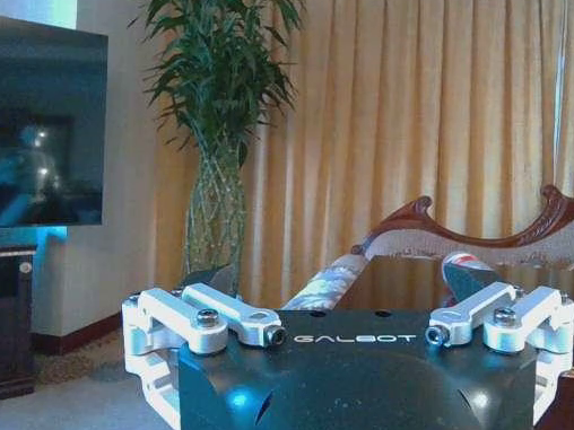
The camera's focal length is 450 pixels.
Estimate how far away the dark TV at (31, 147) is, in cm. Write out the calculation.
Actual span: about 92.6 cm
Opposite edges: (31, 23), (31, 225)
Span in the image = 225 - 23 = 202 px
Depth = focal length * actual span / span in the image = 450 * 92.6 / 202 = 206.3 cm
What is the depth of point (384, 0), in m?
2.723
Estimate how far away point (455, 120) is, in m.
2.604
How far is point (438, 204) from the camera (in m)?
2.591
